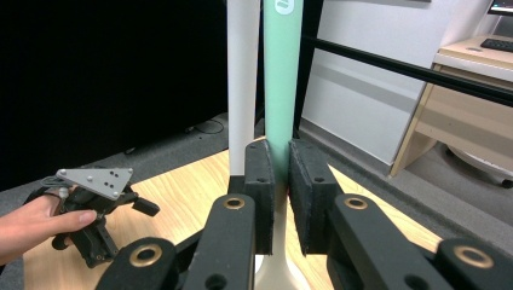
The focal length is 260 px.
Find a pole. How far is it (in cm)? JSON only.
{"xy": [242, 73], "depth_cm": 16.8}
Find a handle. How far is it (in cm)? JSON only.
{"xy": [282, 73], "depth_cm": 8.7}
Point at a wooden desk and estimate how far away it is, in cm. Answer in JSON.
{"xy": [465, 114], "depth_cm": 117.1}
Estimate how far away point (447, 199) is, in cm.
141.7
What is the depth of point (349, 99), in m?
1.62
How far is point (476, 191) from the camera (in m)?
1.48
